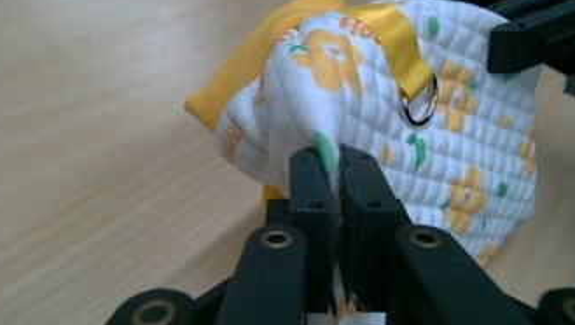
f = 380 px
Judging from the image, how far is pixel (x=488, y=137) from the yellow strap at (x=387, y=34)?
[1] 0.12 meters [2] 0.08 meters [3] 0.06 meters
2
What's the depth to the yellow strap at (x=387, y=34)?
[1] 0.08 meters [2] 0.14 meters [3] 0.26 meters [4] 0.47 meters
2
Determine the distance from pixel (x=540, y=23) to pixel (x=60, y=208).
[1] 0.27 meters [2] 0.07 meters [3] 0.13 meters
1
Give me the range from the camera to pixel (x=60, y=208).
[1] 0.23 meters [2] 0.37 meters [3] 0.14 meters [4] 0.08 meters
1
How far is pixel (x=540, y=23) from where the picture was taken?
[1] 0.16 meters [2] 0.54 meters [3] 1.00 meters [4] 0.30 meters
1
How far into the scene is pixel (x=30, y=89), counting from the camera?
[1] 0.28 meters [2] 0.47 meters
1
